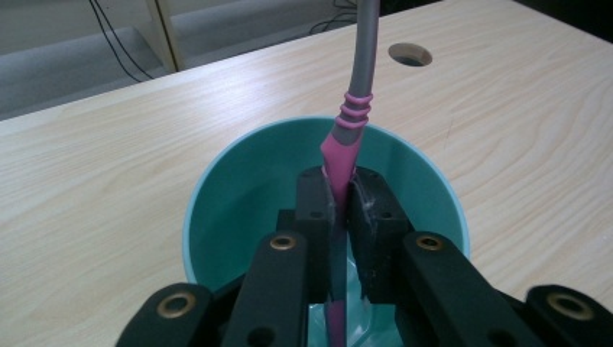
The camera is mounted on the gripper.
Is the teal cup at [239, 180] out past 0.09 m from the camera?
Yes.

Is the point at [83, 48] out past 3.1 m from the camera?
No.

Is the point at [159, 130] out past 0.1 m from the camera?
Yes.

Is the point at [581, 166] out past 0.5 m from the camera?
No.

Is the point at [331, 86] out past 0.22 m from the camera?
Yes.

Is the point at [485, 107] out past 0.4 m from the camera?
No.

